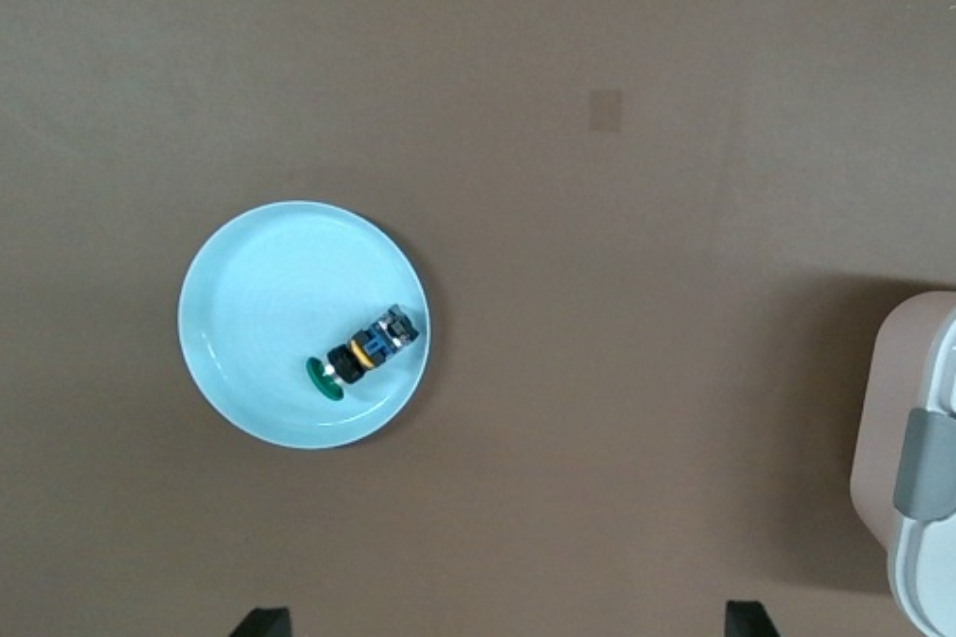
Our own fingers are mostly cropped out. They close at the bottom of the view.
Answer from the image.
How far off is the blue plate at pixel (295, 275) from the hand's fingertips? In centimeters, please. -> 44.1
